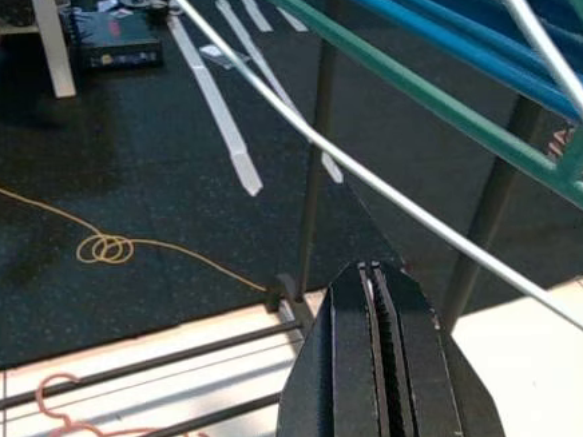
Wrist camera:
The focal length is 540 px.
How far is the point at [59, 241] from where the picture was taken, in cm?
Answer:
Approx. 100.8 cm
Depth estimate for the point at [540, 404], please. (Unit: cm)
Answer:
Approx. 85.6 cm
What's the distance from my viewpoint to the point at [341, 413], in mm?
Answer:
Approx. 68 mm
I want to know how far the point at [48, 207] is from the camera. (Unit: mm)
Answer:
Approx. 1063 mm
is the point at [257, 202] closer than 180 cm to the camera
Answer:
Yes
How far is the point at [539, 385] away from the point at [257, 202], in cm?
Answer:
Approx. 62.6 cm
